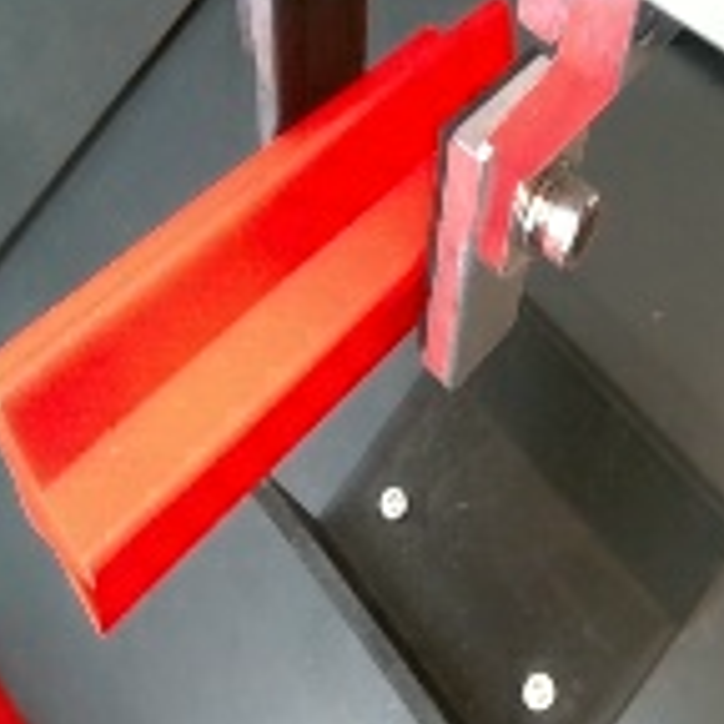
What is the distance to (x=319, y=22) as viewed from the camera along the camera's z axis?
0.141 m

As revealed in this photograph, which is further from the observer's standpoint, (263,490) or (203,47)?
(203,47)

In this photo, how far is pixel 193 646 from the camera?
325mm

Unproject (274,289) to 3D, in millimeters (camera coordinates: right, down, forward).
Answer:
(-14, -9, 128)

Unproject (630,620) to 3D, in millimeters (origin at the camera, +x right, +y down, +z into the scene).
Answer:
(95, 69, 277)

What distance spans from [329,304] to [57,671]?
27.2 cm

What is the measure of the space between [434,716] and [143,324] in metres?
0.160

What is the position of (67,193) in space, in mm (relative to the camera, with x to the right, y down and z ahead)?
(-155, -66, 411)

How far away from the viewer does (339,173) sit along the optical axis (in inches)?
5.25

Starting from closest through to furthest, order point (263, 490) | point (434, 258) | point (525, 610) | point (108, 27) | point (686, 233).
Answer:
point (434, 258), point (263, 490), point (525, 610), point (686, 233), point (108, 27)

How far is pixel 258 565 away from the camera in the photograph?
327 mm

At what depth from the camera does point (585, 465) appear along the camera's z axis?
28.4cm

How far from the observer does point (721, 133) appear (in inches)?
12.82

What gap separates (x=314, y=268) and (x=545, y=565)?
18.9 cm

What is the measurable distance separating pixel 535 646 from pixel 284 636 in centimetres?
10.0

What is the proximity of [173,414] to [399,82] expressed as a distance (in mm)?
60

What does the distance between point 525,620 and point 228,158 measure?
0.218 meters

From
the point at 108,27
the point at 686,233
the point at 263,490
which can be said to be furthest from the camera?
the point at 108,27

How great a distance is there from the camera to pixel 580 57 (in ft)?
0.357

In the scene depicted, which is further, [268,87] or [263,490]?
[263,490]

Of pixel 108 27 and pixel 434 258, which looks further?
pixel 108 27

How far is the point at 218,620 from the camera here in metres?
0.325

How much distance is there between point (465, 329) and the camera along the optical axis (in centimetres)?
12.9
